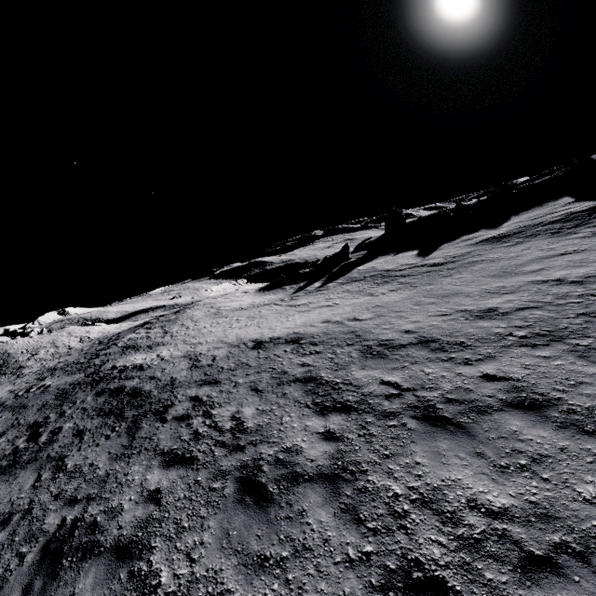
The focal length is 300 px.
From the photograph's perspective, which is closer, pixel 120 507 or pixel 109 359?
pixel 120 507

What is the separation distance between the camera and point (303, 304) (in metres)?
22.2

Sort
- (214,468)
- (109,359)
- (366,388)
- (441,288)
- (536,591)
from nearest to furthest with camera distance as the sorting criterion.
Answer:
(536,591)
(214,468)
(366,388)
(441,288)
(109,359)

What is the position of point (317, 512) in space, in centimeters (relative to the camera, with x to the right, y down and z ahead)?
(33, 372, 517)

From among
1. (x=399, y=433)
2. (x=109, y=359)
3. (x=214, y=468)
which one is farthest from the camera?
(x=109, y=359)

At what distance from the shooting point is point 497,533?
4.04 meters

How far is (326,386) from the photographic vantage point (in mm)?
9055

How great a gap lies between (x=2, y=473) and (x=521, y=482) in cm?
1365

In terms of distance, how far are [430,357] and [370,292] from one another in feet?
37.1

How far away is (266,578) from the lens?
4.42 metres

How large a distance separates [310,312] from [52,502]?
14.0 metres

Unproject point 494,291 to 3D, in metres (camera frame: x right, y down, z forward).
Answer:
(8.60, -0.30, 13.01)

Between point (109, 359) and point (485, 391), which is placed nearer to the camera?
point (485, 391)

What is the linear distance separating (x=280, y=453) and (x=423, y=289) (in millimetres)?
13413

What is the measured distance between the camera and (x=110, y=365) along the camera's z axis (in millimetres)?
17625

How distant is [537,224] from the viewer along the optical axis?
77.7ft

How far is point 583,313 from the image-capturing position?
875 centimetres

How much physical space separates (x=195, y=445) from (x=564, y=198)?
125ft

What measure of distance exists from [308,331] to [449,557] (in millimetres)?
11074

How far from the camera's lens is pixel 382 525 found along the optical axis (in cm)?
463

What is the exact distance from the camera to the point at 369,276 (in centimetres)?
2684

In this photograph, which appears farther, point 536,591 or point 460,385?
point 460,385

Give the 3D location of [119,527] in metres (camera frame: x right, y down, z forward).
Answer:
(-3.64, 4.69, 6.09)
